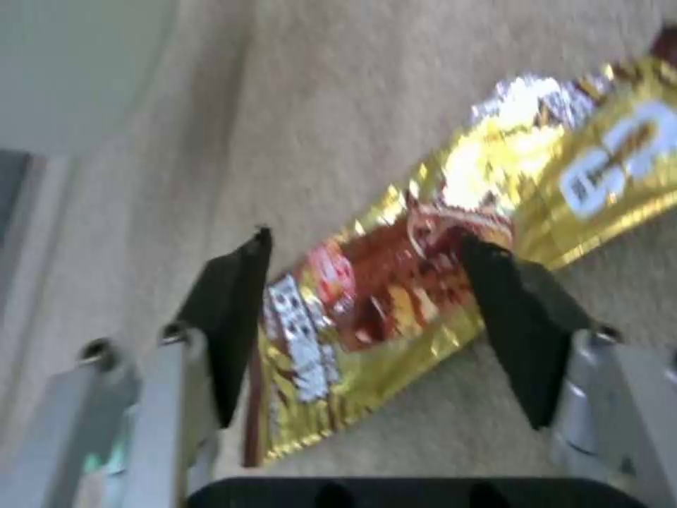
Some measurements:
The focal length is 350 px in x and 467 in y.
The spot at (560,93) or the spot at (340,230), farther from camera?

The spot at (340,230)

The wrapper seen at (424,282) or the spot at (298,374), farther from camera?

The spot at (298,374)

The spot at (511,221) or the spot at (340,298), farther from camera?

The spot at (340,298)

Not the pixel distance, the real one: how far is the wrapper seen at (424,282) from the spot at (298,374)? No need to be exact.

0.08 meters

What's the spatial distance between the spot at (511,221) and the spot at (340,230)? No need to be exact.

0.09 meters

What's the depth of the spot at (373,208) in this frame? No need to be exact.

0.18 meters

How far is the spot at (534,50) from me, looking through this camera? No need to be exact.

0.16 meters

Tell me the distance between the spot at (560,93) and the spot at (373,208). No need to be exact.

0.09 meters

